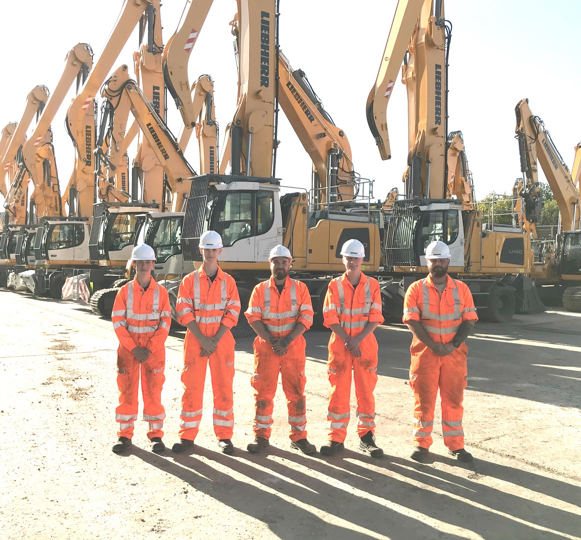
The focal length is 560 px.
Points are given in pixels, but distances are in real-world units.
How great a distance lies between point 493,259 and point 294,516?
42.3 feet

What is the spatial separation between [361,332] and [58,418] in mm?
3307

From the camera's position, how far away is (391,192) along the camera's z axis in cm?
2282

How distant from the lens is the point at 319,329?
1315cm

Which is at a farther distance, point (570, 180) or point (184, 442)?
point (570, 180)

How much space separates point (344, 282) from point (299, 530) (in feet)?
7.29

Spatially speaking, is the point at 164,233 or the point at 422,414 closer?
the point at 422,414

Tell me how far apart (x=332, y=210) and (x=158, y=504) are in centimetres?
1059

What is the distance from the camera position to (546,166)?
19397 mm

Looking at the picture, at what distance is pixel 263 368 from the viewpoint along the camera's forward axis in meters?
4.93

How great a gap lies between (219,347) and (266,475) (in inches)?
44.7

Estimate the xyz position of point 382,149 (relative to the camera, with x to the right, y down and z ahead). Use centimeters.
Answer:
(234, -308, 1416)

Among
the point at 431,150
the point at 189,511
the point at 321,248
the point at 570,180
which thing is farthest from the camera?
the point at 570,180

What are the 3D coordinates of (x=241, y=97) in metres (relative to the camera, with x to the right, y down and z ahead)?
(-1.05, -3.74, 12.02)

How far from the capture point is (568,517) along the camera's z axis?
3.72 m

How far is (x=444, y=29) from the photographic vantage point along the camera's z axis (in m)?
14.8

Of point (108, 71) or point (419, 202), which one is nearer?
point (419, 202)

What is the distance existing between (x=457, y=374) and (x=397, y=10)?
1230cm

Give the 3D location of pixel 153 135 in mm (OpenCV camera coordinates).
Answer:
(-4246, -4160, 17205)

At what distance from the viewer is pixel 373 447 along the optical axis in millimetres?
4852

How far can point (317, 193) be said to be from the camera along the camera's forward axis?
15.5 metres

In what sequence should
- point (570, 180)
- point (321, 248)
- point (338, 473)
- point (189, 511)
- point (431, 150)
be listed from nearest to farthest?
point (189, 511) < point (338, 473) < point (321, 248) < point (431, 150) < point (570, 180)

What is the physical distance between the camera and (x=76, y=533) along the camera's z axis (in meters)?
3.42
